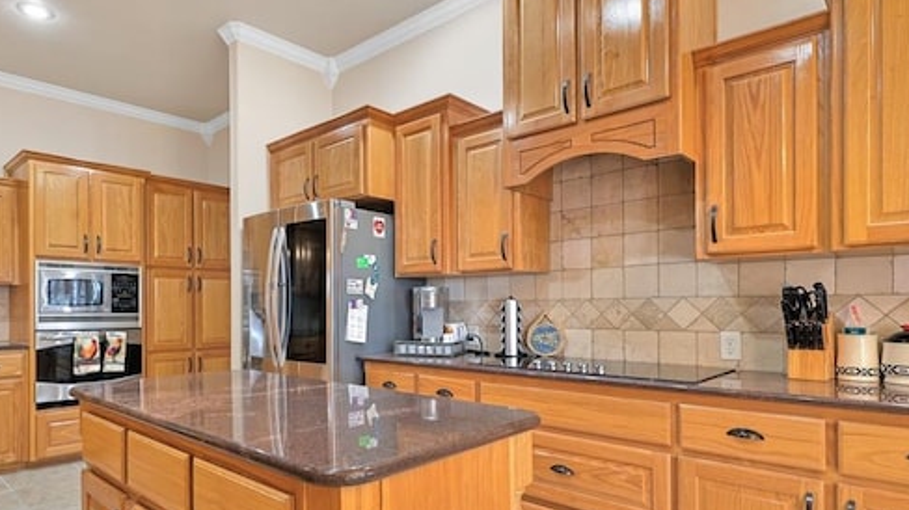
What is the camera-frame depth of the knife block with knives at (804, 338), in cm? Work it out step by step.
Edge pixels: (804, 286), (812, 381)
Real size across the line of sight ≈ 33.5 cm
Size in pixels = sqrt((812 - 804)^2 + (381 - 286)^2) = 95 px
Focal length ≈ 550 px
Depth = focal length * real size / size in pixels = 550 * 33.5 / 95 = 193.9 cm
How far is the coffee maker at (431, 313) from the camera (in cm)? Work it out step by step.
Edge pixels: (429, 285), (429, 341)
Real size across the line of sight ≈ 33.2 cm
Size in pixels = 341 - 285 = 56 px
Depth = focal length * real size / size in pixels = 550 * 33.2 / 56 = 326.1 cm
